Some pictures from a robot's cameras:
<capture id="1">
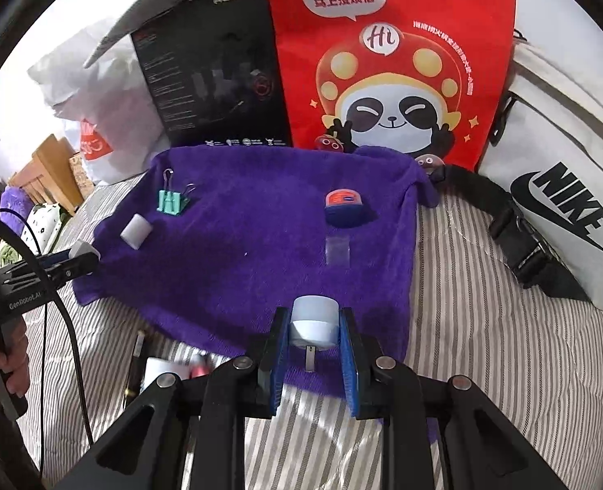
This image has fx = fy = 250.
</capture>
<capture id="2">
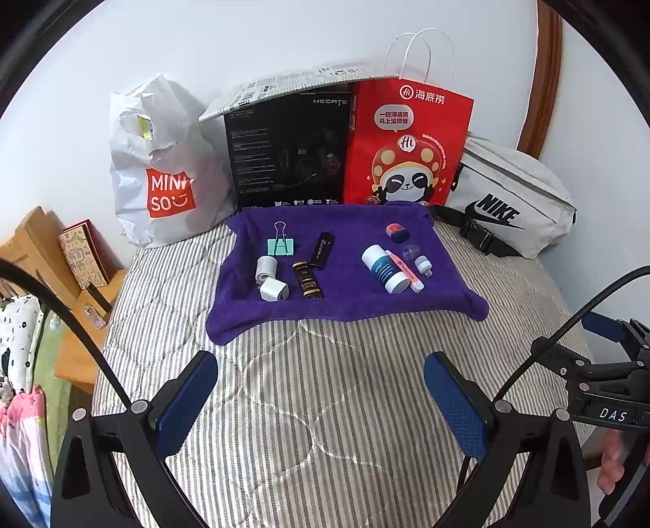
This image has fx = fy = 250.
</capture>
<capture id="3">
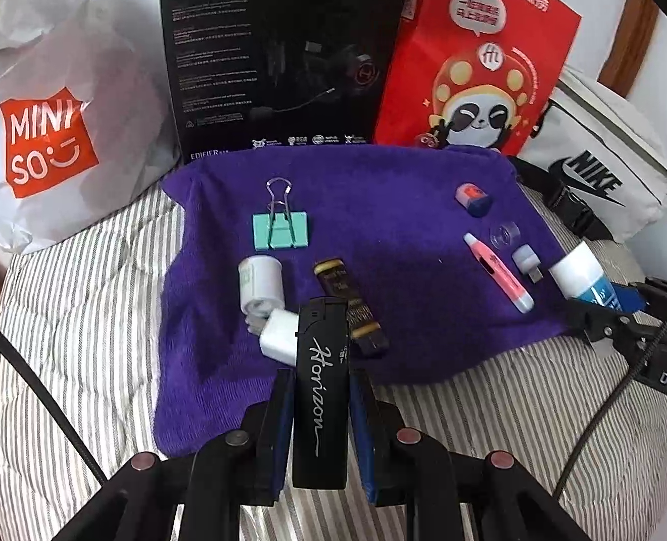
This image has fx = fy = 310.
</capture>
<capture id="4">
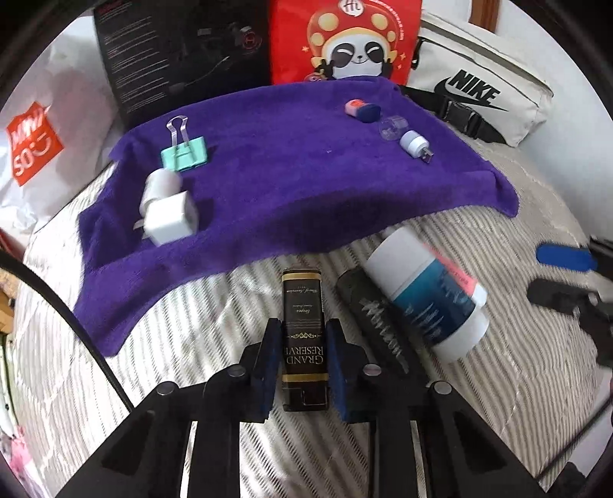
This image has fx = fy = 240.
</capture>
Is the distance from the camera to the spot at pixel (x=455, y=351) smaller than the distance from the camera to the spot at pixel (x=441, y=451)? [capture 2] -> nope
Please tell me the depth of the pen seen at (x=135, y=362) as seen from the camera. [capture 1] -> Depth: 6.4in.
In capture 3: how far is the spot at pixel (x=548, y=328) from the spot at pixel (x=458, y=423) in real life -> The distance is about 4.7in.
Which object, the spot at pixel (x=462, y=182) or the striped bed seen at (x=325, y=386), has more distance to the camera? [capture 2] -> The spot at pixel (x=462, y=182) is the farther one.
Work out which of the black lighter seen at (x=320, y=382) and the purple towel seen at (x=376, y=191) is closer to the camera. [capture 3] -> The black lighter is closer to the camera.
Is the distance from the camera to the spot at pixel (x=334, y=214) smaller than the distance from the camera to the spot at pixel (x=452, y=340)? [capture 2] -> nope
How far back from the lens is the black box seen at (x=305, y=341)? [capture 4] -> 4.5in or so.
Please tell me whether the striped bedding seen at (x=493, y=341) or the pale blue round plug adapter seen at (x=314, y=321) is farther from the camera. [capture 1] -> The more distant is the striped bedding.
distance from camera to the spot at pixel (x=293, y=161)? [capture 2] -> Roughly 15.8in.
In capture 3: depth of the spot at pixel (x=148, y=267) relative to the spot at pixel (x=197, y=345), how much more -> 2.6in, approximately.
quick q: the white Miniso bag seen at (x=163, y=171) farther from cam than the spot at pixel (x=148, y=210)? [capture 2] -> nope
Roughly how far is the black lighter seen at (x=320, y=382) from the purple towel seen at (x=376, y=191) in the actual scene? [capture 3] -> Roughly 8.8in in a straight line.
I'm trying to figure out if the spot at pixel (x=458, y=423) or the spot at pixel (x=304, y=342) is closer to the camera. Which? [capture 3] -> The spot at pixel (x=304, y=342), I think.
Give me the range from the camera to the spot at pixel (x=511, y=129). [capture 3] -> Looks like 13.1in.
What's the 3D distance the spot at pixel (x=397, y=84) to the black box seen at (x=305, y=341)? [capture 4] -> Close to 15.7in.
